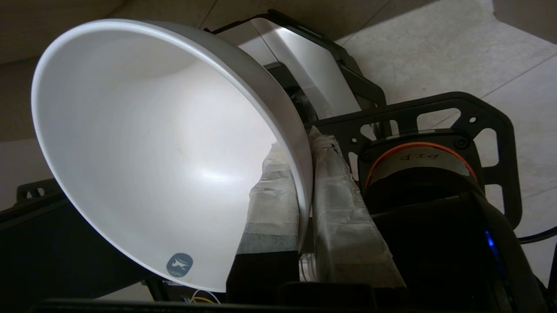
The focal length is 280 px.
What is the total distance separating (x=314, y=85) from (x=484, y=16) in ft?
1.37

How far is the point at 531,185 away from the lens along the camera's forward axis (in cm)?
77.5

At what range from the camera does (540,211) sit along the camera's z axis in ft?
2.66

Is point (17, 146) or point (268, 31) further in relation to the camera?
point (17, 146)

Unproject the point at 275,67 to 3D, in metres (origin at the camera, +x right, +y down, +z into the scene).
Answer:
(-0.009, -0.182, 0.565)

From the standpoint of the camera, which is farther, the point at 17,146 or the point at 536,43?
the point at 17,146

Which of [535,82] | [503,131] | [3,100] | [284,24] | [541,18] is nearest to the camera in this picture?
[503,131]

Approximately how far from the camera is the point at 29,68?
93.4 centimetres

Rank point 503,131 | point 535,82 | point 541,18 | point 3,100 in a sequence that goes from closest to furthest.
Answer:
point 503,131
point 541,18
point 535,82
point 3,100

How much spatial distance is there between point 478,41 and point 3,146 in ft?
4.42

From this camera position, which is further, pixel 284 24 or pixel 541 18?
pixel 284 24

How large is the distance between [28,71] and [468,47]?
1324 mm

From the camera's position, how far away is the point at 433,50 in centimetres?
67.3

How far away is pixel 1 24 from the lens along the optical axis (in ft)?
1.80

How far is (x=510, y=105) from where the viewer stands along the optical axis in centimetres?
68.6

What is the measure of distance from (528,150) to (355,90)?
53.9 cm

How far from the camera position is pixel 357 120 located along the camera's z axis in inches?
10.72

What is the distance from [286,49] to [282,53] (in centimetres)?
1.2

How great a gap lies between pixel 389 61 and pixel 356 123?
1.740ft

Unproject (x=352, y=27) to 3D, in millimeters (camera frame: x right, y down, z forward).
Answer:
(182, -327, 697)

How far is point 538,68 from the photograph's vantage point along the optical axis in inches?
24.81

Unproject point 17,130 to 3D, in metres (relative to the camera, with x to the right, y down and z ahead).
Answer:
(-0.840, -0.085, 0.880)

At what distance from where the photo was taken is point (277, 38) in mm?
535
